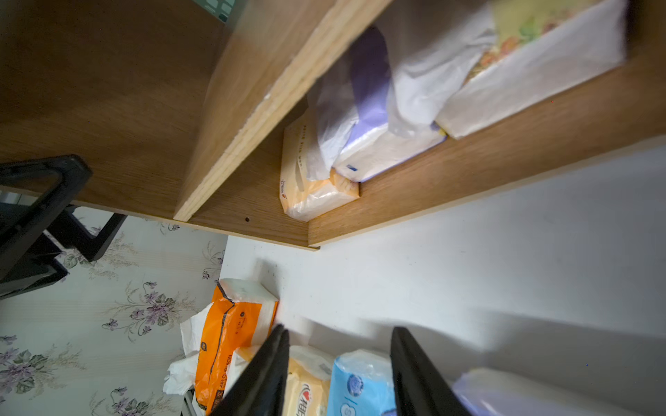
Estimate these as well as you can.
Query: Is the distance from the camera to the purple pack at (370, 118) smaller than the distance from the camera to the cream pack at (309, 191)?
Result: yes
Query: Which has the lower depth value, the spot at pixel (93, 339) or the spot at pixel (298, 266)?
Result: the spot at pixel (298, 266)
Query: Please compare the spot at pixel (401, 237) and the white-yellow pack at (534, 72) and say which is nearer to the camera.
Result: the white-yellow pack at (534, 72)
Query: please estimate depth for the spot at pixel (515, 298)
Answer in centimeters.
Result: about 15.2 cm
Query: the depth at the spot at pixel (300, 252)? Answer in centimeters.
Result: about 33.9 cm
